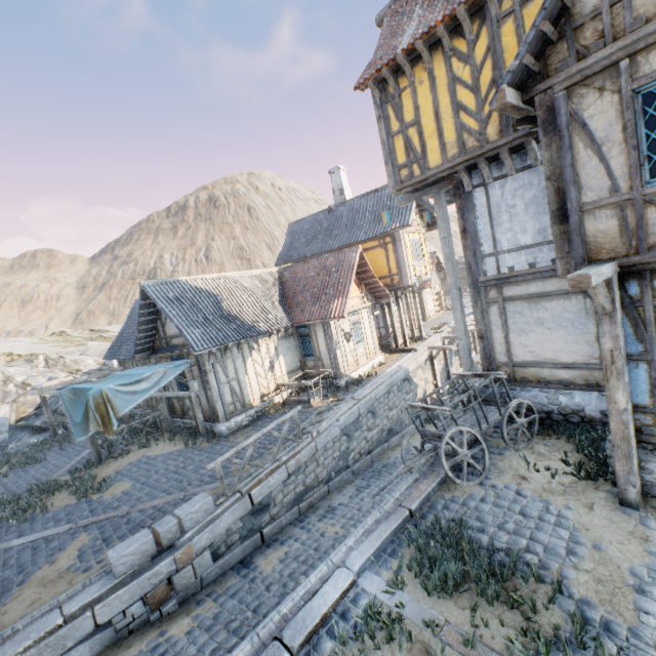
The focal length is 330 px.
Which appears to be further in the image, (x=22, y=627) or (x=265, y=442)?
(x=265, y=442)

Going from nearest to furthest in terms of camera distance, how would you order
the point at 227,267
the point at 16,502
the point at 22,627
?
the point at 22,627, the point at 16,502, the point at 227,267

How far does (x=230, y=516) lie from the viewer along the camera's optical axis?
780cm

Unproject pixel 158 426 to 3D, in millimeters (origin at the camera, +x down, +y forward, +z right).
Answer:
(4311, 14297, -7394)

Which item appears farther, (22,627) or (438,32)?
(438,32)

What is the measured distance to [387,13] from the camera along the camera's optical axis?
10.3 meters

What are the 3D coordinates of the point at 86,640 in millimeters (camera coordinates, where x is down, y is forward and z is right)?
(5475, 5754, -4235)

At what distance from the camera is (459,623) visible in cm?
430

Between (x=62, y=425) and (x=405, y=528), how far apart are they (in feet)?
66.1

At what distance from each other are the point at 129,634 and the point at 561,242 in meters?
10.6

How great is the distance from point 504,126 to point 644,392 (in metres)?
5.96

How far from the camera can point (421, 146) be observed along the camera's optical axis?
863 centimetres

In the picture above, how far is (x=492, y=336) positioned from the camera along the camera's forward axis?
909 centimetres

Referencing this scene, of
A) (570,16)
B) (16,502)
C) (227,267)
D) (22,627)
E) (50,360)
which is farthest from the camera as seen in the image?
(227,267)

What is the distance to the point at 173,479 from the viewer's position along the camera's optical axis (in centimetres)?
997

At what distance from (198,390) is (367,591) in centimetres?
940

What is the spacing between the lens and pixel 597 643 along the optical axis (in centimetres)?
376

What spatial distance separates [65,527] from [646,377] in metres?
13.2

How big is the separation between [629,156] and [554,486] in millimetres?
5780

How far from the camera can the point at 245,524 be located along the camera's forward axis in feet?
27.0

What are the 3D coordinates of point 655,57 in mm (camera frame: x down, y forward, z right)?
(-3603, 4375, 4368)

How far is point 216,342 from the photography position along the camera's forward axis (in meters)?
12.5

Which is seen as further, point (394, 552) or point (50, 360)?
point (50, 360)
